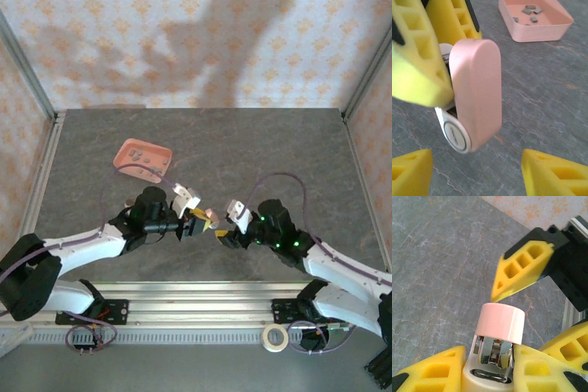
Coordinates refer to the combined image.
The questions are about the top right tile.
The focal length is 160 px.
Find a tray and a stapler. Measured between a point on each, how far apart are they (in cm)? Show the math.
Tray: at (536, 35), depth ≈ 33.4 cm
Stapler: at (475, 94), depth ≈ 7.6 cm
Gap across the image ≈ 18.1 cm
Depth gap = 33.4 − 7.6 = 25.8 cm
Straight-line distance = √(gap across the image² + depth gap²) = √(18.1² + 25.8²) = 31.5 cm
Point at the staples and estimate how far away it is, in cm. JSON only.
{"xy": [530, 12], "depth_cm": 41.7}
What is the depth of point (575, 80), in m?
0.293
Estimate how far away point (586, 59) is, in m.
0.329
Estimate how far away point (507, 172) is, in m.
0.199
